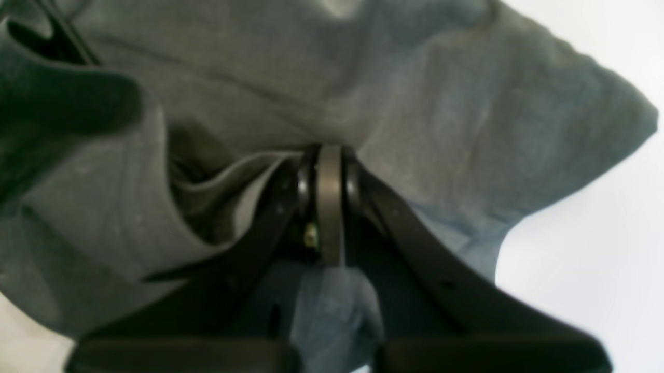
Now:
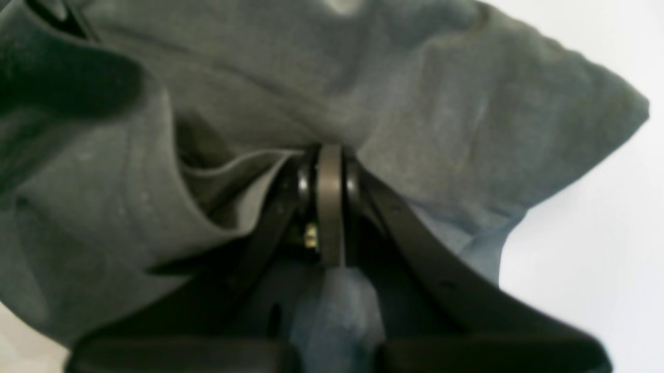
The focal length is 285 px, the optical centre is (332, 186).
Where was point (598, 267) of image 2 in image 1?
[571, 245]
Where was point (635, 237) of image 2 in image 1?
[610, 215]
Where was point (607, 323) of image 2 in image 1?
[582, 299]
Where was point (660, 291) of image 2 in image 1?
[638, 270]
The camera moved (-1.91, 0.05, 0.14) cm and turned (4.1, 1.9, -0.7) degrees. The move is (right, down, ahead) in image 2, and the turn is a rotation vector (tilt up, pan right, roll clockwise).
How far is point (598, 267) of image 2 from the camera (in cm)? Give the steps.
Match in image 1: (571, 245)
Lens distortion: small
Without the rotation = (571, 245) rotated by (-4.1, -1.9, 0.7) degrees = (558, 268)
Parallax in x = 558 - 598 = -40 px
Pixels from centre = 558 - 332 = 226 px
Depth = (focal length * move right - pixels from centre * move ahead) / parallax = (285 * (-1.91) - 226 * 0.14) / (-40) = (-544.35 - 31.64) / (-40) = -575.99 / (-40) = 14.4 cm
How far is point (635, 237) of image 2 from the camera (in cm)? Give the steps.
Match in image 1: (610, 215)
Lens distortion: small
Without the rotation = (610, 215) rotated by (-4.1, -1.9, 0.7) degrees = (594, 238)
Parallax in x = 594 - 635 = -41 px
Pixels from centre = 594 - 332 = 262 px
Depth = (focal length * move right - pixels from centre * move ahead) / parallax = (285 * (-1.91) - 262 * 0.14) / (-41) = (-544.35 - 36.68) / (-41) = -581.03 / (-41) = 14.2 cm
